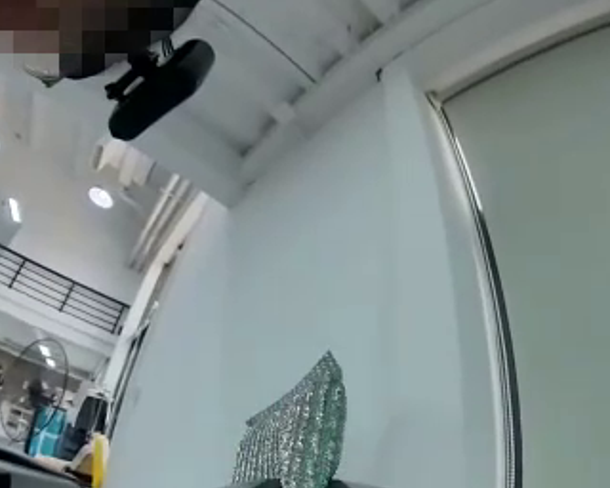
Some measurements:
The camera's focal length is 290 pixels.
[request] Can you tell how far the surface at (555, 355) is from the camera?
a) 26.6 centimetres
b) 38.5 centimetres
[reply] b
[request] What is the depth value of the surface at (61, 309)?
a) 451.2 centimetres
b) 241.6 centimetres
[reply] a
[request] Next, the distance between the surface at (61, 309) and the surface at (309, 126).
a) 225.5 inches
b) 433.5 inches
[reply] a
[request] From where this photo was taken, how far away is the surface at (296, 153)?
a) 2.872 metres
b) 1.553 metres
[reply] b
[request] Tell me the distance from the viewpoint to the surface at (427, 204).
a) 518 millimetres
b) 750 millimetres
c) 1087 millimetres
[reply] a
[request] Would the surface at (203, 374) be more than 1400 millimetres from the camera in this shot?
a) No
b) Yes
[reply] a
